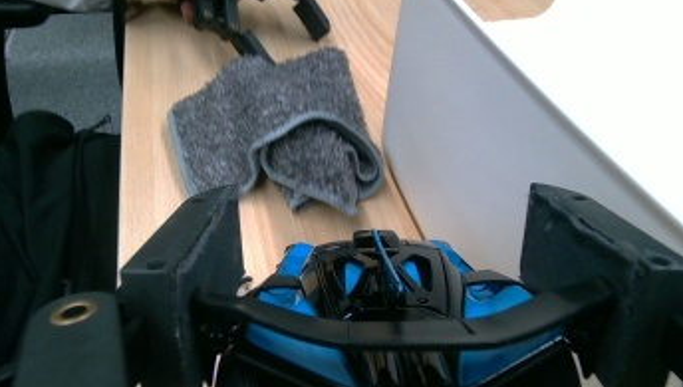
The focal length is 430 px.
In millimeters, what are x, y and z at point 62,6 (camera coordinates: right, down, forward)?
(-248, -166, 377)

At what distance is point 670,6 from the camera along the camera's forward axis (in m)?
0.261

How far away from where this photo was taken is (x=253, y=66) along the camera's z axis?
1.064ft

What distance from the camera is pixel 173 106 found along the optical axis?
31.3 cm

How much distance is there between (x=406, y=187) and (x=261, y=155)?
3.77 inches

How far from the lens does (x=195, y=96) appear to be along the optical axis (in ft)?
1.038

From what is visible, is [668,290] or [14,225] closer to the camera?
[668,290]

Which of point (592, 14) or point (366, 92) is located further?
point (366, 92)

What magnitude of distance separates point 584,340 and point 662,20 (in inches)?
11.24

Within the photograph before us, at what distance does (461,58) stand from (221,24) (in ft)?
0.752

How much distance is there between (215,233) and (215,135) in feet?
0.787

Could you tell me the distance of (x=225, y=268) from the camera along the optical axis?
90mm

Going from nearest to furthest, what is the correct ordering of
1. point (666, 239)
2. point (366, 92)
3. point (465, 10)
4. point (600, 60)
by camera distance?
point (666, 239), point (465, 10), point (600, 60), point (366, 92)

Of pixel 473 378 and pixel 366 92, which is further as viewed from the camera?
pixel 366 92

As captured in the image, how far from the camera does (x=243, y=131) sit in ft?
1.006

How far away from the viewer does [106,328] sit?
59mm

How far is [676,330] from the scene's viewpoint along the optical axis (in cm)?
6.6

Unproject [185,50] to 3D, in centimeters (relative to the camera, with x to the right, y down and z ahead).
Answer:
(-14.2, -13.1, 39.1)

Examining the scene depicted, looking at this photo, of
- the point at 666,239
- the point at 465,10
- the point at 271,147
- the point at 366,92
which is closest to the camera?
the point at 666,239

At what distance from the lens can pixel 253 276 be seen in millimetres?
251

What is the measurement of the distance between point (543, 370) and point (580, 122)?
0.275 feet

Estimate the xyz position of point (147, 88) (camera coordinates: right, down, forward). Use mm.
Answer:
(-159, -87, 353)

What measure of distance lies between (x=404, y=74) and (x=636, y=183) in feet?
0.494
